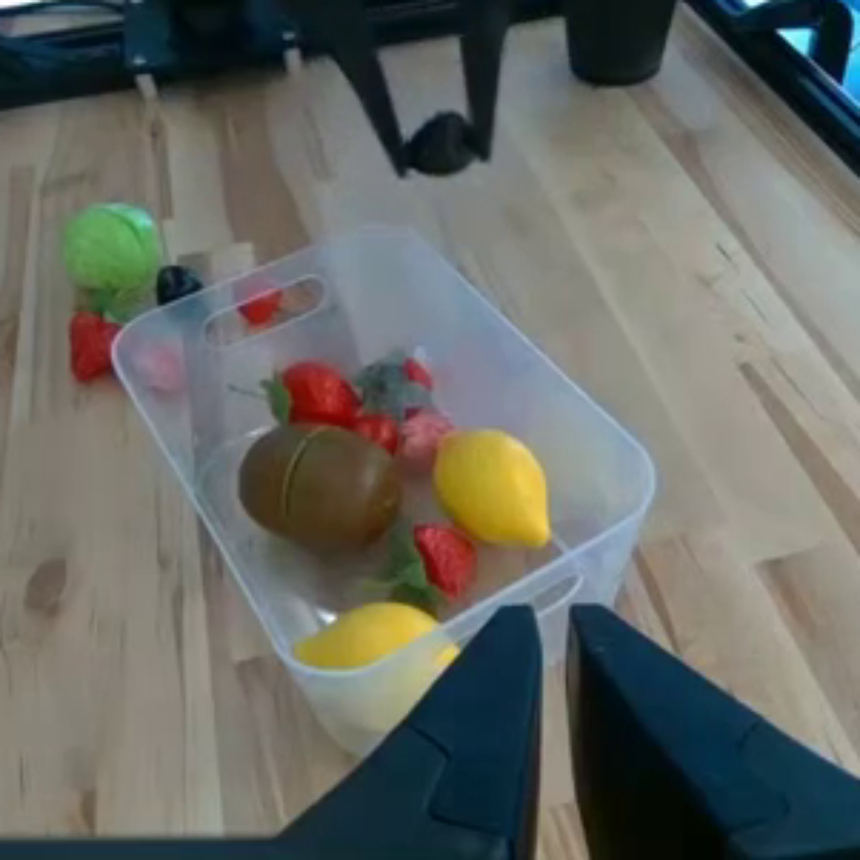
In a horizontally flipped copy of this image, which side of the yellow lemon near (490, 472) would the brown oval toy be on, left or right?
Answer:
Right
After turning the image a quarter turn counterclockwise, would the yellow lemon sit below or above the brown oval toy?
Answer:
Above
